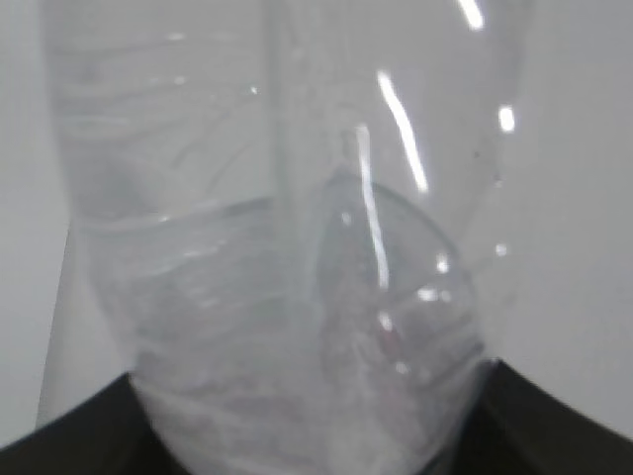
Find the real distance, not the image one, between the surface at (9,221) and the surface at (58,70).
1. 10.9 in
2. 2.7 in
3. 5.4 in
3.
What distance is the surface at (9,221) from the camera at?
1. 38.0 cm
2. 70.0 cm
1.
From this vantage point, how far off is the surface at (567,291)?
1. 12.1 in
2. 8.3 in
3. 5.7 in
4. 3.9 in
1.
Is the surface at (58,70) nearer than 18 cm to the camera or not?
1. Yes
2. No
2.
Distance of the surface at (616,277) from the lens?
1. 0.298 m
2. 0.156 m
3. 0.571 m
1.
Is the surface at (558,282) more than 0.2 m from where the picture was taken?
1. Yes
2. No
1.
